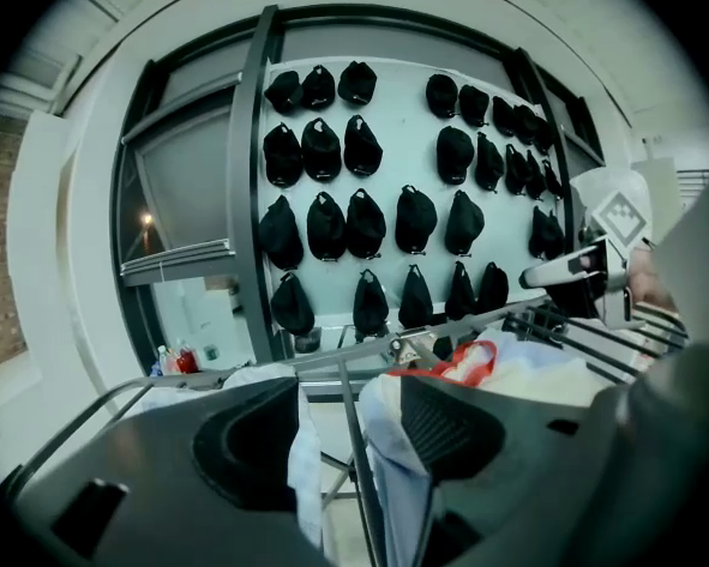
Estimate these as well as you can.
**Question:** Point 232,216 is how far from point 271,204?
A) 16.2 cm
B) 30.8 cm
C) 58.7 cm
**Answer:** A

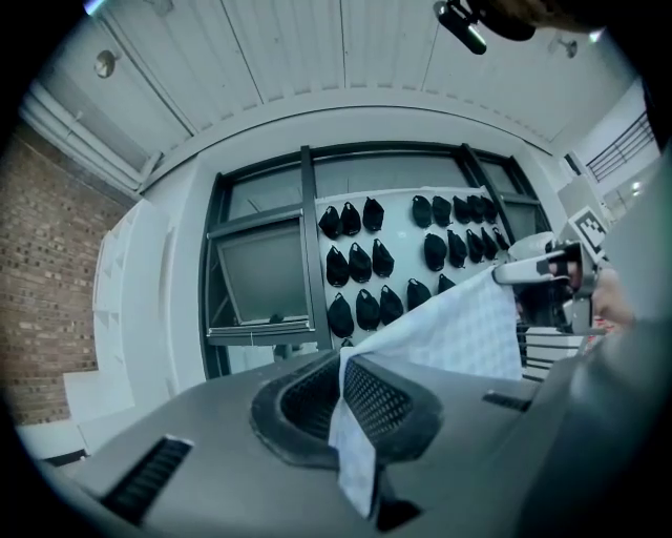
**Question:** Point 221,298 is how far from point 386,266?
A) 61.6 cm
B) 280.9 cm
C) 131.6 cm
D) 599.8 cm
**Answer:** C

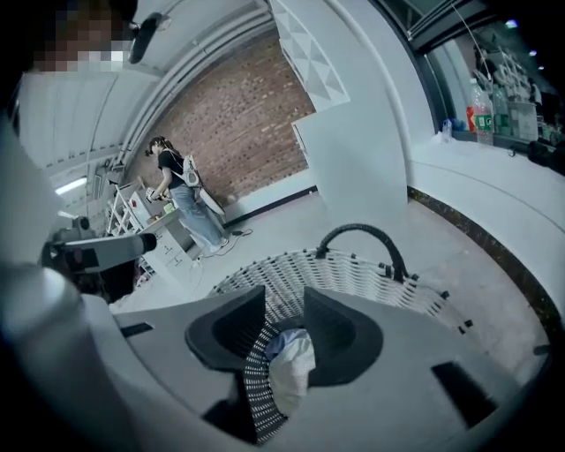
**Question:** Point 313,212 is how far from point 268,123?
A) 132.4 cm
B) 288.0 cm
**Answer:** A

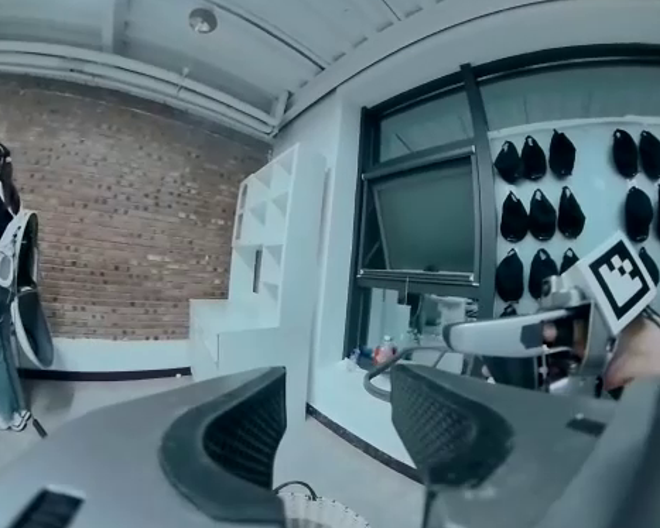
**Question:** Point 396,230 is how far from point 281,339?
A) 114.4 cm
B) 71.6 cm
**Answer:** A

